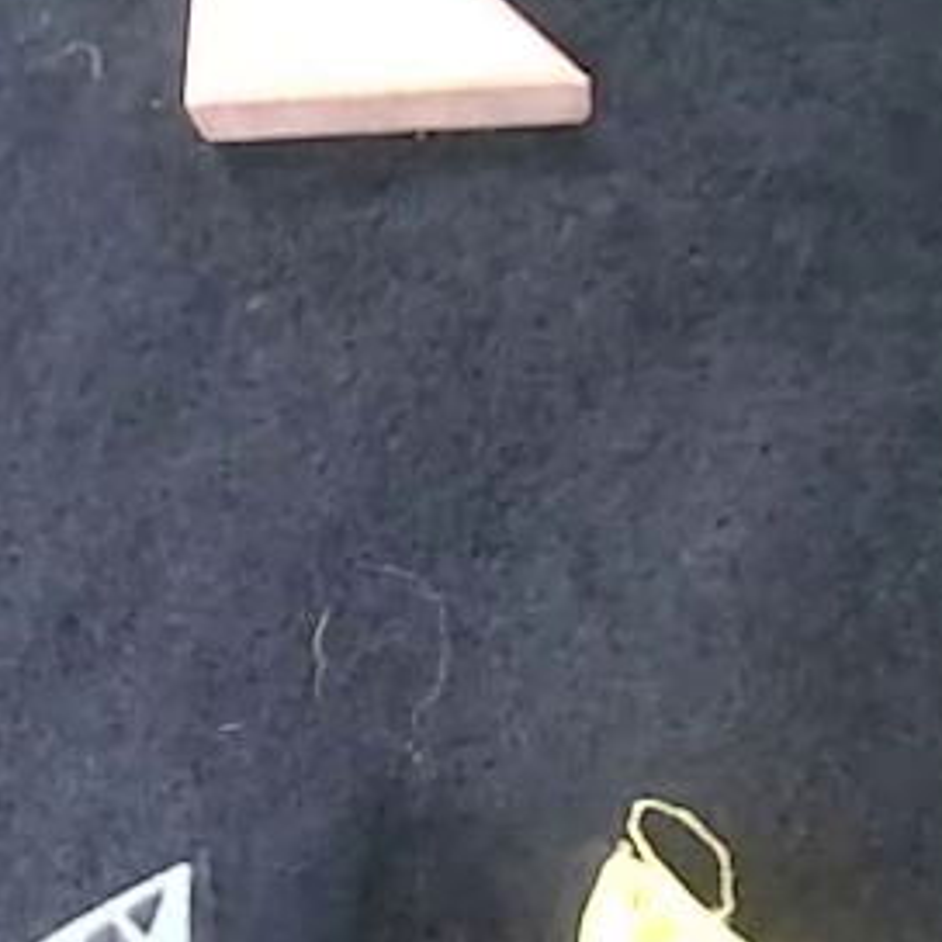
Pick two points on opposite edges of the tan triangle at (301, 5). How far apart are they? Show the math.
Physical size ≈ 3.0 cm
Opposite edges: (188, 5), (510, 5)
Apparent size = 510 - 188 = 322 px
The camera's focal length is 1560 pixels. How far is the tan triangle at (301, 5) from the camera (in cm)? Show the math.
Depth = focal length × physical size / apparent size = 1560 × 3.0 / 322 = 14.5 cm
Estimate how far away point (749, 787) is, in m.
0.14
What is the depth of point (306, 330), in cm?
15.0
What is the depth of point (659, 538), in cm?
14.0
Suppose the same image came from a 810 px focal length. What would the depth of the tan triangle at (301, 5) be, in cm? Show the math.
Depth = focal length × physical size / apparent size = 810 × 3.0 / 322 = 7.5 cm
